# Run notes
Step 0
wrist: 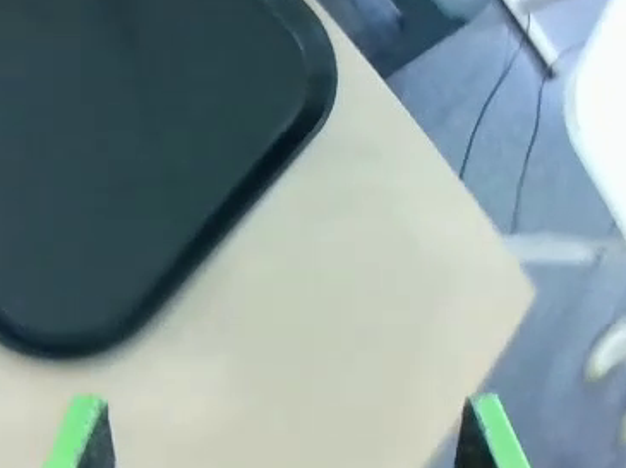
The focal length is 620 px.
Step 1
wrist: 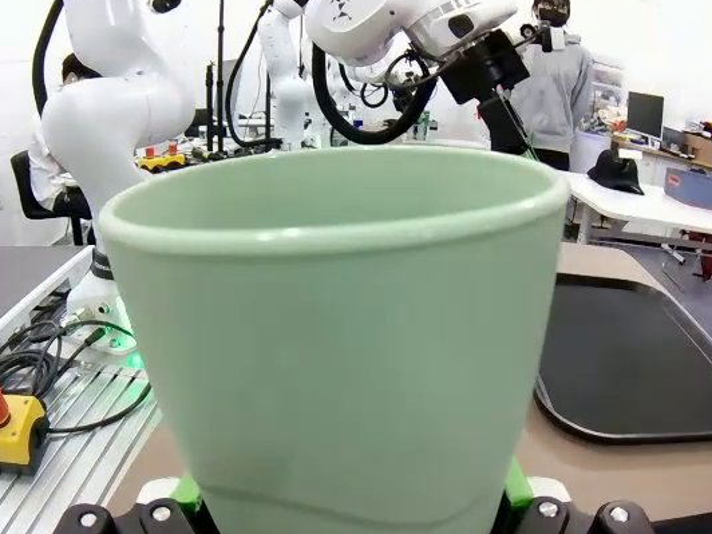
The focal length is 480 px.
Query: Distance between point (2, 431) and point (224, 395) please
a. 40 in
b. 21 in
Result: b. 21 in
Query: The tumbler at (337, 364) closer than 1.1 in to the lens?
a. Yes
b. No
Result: b. No
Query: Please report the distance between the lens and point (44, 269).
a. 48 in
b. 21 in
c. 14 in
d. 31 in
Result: d. 31 in
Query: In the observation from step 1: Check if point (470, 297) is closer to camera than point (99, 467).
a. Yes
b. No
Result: a. Yes
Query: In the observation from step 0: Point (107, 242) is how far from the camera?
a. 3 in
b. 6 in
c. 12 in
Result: c. 12 in
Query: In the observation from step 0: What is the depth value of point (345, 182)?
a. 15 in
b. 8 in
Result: a. 15 in
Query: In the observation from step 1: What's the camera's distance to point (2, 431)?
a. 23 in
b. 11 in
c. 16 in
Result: c. 16 in
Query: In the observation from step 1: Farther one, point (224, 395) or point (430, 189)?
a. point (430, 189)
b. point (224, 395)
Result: a. point (430, 189)
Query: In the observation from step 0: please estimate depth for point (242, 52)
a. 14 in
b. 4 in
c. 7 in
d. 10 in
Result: a. 14 in
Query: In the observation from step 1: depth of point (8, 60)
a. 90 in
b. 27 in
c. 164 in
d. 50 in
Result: a. 90 in
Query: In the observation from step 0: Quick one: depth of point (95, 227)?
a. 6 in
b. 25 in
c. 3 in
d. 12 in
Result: d. 12 in
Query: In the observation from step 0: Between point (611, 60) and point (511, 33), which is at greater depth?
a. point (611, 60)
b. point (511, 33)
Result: b. point (511, 33)
